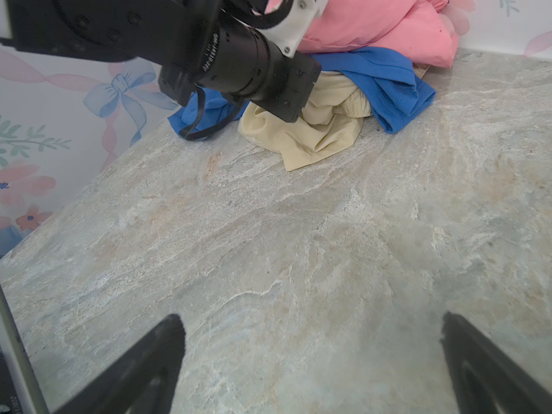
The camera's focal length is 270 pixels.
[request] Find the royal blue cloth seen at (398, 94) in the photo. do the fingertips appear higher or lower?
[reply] The fingertips are lower in the photo.
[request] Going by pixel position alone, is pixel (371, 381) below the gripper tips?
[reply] Yes.
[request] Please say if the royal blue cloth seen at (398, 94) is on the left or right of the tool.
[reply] Right, I think.
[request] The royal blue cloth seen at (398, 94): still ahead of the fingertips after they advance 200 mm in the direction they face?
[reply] Yes
